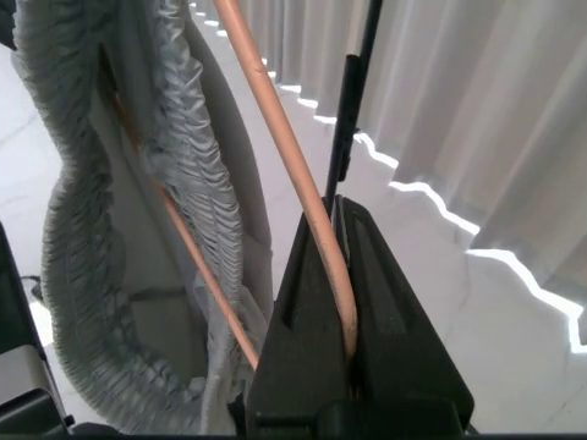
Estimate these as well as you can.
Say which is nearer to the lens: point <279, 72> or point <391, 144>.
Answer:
point <391, 144>
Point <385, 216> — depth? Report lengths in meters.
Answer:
1.49 meters
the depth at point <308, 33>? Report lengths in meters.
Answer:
1.78 meters
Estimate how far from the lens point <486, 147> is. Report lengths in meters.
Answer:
1.26 meters
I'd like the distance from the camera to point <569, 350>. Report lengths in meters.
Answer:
1.15 meters
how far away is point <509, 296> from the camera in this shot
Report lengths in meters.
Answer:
1.27 meters
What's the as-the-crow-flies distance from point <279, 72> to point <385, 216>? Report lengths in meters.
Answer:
1.06 meters
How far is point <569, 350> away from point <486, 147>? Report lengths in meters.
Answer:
0.67 meters
